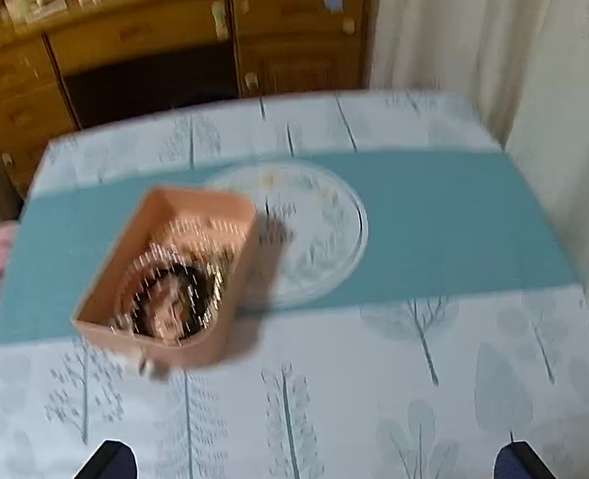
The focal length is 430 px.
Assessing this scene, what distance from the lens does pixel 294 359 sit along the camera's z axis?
358mm

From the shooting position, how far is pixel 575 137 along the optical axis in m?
0.41

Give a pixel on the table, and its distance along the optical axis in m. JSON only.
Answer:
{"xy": [313, 445], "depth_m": 0.309}

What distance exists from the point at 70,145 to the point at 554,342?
2.280 ft

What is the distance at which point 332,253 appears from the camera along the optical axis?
1.417 feet

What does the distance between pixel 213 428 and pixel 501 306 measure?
0.30 m

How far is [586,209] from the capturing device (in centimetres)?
41.6

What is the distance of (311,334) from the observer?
37.3 cm

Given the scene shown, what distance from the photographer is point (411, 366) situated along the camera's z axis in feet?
1.15

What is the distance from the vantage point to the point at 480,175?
20.25 inches

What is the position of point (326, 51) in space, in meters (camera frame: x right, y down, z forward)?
(0.080, -0.519, 1.085)

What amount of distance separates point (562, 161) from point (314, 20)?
788 millimetres

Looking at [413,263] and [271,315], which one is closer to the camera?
[271,315]

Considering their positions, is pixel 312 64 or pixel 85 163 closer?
pixel 85 163

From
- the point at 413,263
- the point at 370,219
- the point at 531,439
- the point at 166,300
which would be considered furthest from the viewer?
the point at 370,219

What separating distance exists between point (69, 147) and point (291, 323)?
46.1 centimetres

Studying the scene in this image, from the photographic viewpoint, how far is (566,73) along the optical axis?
38.9cm

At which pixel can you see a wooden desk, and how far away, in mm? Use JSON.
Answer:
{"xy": [173, 41], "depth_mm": 1012}

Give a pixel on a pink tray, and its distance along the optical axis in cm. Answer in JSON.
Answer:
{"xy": [119, 270], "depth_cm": 39.7}

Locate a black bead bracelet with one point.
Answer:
[173,298]

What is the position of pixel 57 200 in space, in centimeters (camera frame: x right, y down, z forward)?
(-31.6, -6.6, 51.1)
